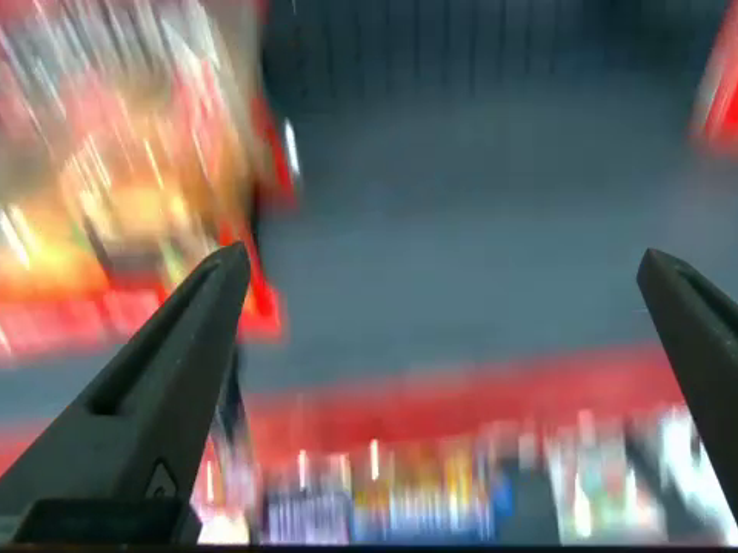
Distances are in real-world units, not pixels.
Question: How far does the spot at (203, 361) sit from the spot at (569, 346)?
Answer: 7.6 inches

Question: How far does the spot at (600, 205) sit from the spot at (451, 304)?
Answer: 5.3 inches

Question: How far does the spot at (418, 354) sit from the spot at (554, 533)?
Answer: 15.6 inches

